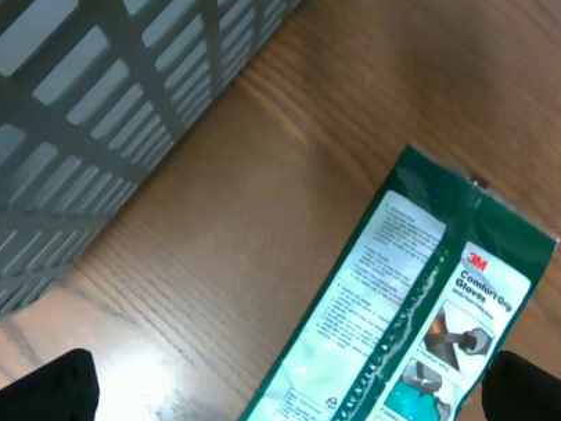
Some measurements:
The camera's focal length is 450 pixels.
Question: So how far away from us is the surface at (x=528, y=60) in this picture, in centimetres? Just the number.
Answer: 35.8

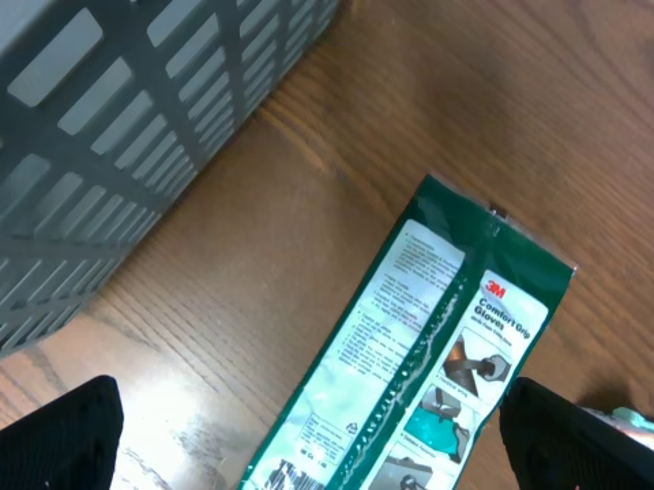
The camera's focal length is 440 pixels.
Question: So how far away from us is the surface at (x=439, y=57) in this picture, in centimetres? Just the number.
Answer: 36.1

